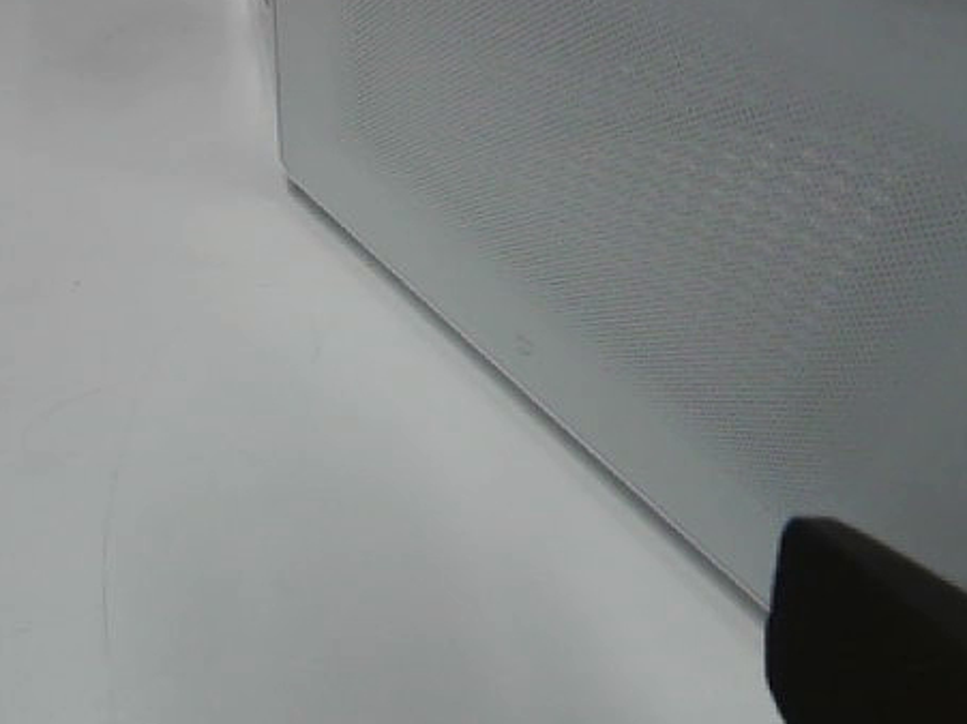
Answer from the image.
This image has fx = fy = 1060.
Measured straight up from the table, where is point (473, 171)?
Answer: It's 9.7 centimetres up.
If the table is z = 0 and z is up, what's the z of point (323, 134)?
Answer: Its height is 5.5 centimetres.
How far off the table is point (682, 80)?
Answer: Its height is 18.1 centimetres.
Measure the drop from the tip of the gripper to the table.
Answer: The drop is 24.6 centimetres.
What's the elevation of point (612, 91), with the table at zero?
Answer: Its height is 16.5 centimetres.
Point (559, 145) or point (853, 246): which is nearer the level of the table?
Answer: Point (559, 145) is lower.
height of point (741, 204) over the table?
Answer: It's 15.7 centimetres up.
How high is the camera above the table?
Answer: It's 35.9 centimetres up.
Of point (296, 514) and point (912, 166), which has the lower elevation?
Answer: Point (296, 514) is lower.
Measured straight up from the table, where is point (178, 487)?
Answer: Its height is 0.0 centimetres.
